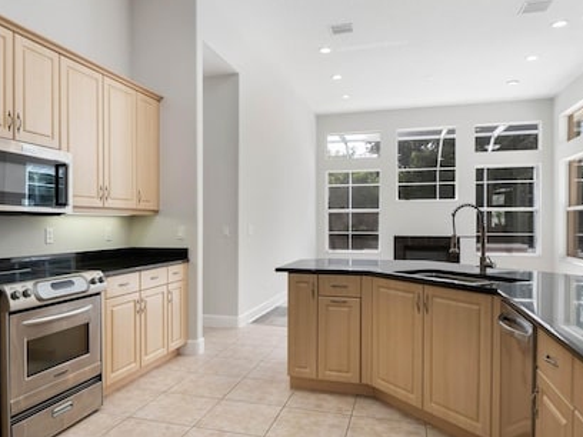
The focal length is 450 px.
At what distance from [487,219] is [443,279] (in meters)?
7.01

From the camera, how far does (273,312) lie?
244 inches

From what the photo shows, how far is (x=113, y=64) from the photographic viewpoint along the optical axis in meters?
4.22

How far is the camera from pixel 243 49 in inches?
213

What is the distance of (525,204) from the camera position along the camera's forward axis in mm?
8804

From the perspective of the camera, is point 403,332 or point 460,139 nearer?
point 403,332

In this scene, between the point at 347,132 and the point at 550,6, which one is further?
the point at 347,132

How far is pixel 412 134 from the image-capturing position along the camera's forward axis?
9309mm

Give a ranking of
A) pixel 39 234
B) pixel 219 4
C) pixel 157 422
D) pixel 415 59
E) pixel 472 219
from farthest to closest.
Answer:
1. pixel 472 219
2. pixel 415 59
3. pixel 219 4
4. pixel 39 234
5. pixel 157 422

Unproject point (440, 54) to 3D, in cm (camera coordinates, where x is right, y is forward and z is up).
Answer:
(201, 637, 220)

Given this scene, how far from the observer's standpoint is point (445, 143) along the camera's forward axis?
9.16 meters

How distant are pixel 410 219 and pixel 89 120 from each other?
22.7 ft

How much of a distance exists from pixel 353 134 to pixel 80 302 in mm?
7738

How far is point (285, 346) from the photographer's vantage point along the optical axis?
14.7 feet

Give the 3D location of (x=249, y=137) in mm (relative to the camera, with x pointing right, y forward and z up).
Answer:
(-527, 5631, 986)

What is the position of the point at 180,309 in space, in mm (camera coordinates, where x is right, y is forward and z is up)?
(-1014, 4064, -831)

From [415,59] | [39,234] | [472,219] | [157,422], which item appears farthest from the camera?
[472,219]

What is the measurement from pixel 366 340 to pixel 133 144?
256 cm

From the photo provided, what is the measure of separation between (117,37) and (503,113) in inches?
284

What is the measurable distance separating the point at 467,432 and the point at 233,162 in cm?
367

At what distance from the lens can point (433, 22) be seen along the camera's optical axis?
17.5 feet

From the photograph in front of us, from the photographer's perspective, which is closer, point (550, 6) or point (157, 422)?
point (157, 422)

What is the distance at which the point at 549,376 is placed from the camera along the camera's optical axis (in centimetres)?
154
